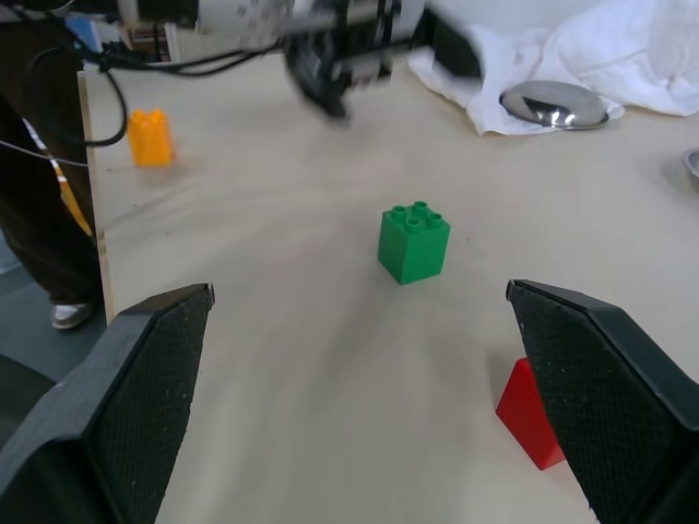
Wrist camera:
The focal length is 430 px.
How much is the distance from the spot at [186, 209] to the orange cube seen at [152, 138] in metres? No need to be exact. 0.09 m
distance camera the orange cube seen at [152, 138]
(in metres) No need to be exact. 0.39 m
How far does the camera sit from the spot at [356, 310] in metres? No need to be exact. 0.25 m
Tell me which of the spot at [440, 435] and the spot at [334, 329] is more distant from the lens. the spot at [334, 329]
